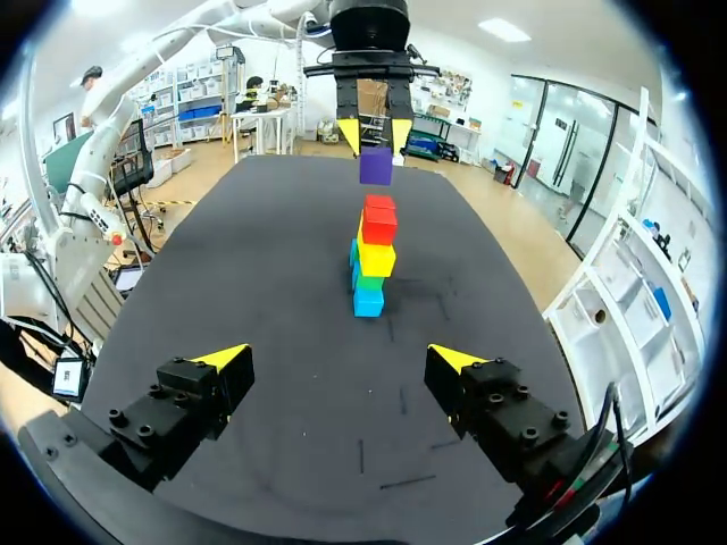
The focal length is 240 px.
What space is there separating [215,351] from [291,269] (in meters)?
0.157

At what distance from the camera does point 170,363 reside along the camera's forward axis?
6.3cm

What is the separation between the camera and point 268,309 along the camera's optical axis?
0.280 m

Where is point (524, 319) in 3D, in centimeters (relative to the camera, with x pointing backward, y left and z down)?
(-30.6, -28.5, 8.9)

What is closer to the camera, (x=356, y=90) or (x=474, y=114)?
(x=356, y=90)

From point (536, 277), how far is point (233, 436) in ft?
7.340

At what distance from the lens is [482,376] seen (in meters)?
0.061

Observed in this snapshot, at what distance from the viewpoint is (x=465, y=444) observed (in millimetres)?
173

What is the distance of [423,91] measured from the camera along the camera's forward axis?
310.1cm

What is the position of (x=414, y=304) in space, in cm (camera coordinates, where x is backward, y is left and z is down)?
(-31.3, -8.8, 5.4)

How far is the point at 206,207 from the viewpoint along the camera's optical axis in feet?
1.434

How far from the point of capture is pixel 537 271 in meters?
1.660

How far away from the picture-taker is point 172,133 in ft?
9.284

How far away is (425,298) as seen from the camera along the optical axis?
325mm

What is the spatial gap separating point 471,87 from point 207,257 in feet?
15.377

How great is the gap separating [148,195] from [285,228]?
2.693 meters

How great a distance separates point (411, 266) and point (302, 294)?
17.6 centimetres

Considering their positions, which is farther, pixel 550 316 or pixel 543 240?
pixel 543 240

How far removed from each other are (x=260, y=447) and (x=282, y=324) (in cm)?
14.5

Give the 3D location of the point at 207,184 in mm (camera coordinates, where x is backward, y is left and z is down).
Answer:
(-2089, 1465, -836)

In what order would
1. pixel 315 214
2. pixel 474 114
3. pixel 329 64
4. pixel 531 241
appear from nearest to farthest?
pixel 329 64
pixel 315 214
pixel 531 241
pixel 474 114

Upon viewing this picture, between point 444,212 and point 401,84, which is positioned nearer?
point 401,84

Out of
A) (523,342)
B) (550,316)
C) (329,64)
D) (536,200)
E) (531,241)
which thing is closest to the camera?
(329,64)
